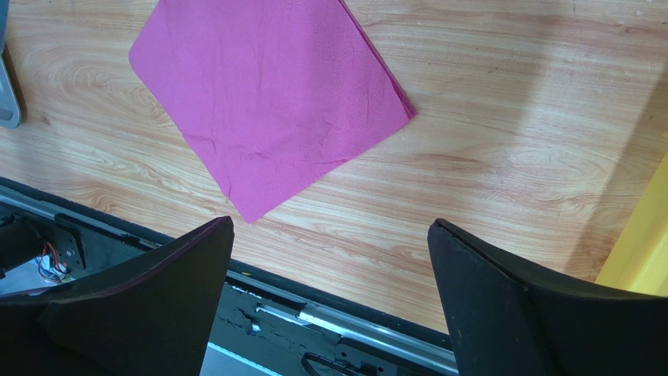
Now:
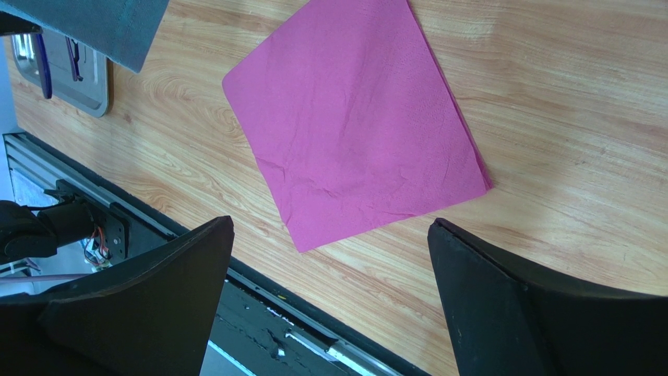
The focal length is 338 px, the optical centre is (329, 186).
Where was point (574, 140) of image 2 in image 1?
[484, 47]
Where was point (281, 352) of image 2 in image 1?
[255, 327]
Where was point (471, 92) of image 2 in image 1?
[375, 16]
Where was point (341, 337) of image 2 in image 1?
[309, 299]
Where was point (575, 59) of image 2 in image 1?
out of view
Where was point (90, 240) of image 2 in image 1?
[42, 258]
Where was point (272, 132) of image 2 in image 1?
[192, 104]
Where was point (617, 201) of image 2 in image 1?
[534, 103]
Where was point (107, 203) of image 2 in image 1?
[51, 216]
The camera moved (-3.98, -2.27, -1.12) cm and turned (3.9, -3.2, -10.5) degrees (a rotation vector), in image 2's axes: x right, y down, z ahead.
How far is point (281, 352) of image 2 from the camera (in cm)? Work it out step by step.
Same point in image 1: (255, 327)
Lens distortion: small
Without the rotation = (255, 327) rotated by (-3.9, 3.2, 10.5) degrees = (246, 338)
Disparity in x = 246 - 281 = -35 px
Pixels from centre = 246 - 329 = -83 px
Depth = (focal length × move right - pixels from centre × move ahead) / disparity = (338 × (-3.98) - (-83) × (-1.12)) / (-35) = (-1345.24 - 92.96) / (-35) = -1438.2 / (-35) = 41.1 cm
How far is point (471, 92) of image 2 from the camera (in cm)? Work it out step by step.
Same point in image 1: (375, 16)
Lens distortion: small
Without the rotation = (375, 16) rotated by (-3.9, 3.2, 10.5) degrees = (420, 55)
Disparity in x = 420 - 471 = -51 px
Pixels from centre = 420 - 329 = 91 px
Depth = (focal length × move right - pixels from centre × move ahead) / disparity = (338 × (-3.98) - 91 × (-1.12)) / (-51) = (-1345.24 - (-101.92)) / (-51) = -1243.32 / (-51) = 24.4 cm
